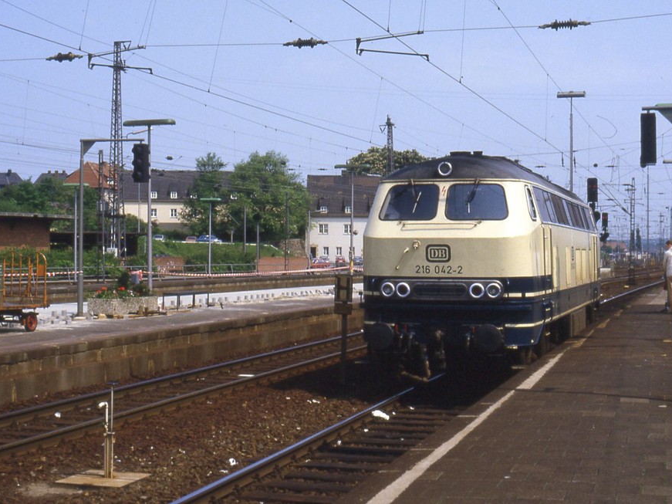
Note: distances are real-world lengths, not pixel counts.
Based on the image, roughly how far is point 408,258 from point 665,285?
14.3m

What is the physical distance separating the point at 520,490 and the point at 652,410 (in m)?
3.79

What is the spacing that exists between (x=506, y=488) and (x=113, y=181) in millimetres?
36139

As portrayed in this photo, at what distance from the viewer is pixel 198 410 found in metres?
11.8

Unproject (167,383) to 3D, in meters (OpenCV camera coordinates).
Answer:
(-2.52, 1.98, 14.08)

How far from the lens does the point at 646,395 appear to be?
11.0m

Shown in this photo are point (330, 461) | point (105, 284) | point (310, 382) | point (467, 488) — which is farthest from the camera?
point (105, 284)

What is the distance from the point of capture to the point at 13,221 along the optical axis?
1873 inches

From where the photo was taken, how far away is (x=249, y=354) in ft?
61.2

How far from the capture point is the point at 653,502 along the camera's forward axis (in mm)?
6342

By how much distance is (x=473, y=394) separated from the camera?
13.2 metres

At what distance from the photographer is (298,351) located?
19.1m

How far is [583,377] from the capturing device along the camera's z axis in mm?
12635

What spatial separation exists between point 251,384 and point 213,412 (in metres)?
2.38

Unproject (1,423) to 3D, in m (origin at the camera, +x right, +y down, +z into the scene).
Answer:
(-3.74, 1.92, 10.51)

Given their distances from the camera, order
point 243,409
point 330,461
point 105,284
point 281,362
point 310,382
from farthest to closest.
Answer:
point 105,284 → point 281,362 → point 310,382 → point 243,409 → point 330,461

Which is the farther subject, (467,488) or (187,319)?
(187,319)

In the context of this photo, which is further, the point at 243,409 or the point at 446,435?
the point at 243,409

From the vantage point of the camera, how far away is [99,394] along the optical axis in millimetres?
12678

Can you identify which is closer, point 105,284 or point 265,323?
point 265,323

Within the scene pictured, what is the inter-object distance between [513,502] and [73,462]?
4.47 metres

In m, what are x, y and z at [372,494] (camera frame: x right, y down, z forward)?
(0.26, 1.75, 6.79)

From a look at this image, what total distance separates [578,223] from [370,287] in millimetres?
7621
